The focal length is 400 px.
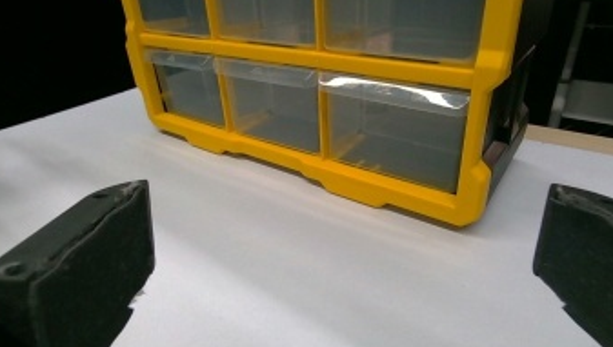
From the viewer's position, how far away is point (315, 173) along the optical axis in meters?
0.351

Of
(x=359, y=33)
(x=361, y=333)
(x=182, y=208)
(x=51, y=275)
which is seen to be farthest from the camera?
(x=182, y=208)

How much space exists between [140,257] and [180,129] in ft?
1.272

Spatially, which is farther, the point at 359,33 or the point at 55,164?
the point at 55,164

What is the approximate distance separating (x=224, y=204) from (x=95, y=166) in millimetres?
181

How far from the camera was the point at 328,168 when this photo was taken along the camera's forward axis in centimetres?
34.1

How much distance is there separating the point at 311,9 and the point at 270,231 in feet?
0.567

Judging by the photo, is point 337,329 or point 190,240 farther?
point 190,240

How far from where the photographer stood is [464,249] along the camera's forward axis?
0.274m

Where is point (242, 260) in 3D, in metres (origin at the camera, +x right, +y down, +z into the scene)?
(-0.045, 0.062, 0.282)

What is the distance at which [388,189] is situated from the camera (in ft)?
1.010

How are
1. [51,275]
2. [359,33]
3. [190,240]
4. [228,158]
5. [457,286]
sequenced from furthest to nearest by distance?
[228,158], [190,240], [359,33], [457,286], [51,275]

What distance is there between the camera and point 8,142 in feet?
1.622

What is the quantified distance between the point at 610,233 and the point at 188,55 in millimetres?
394

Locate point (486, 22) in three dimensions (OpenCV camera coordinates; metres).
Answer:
(0.102, -0.086, 0.223)

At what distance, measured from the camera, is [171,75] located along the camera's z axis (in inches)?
17.41

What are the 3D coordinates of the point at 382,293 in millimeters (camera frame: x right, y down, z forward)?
(47, 74, 246)

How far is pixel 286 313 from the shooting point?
0.239 m

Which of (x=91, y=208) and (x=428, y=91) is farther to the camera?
(x=428, y=91)

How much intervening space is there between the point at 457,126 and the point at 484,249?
8.7 centimetres

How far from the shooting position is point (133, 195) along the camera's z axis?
8.4cm

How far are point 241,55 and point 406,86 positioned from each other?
158mm

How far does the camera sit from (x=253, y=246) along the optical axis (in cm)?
29.5
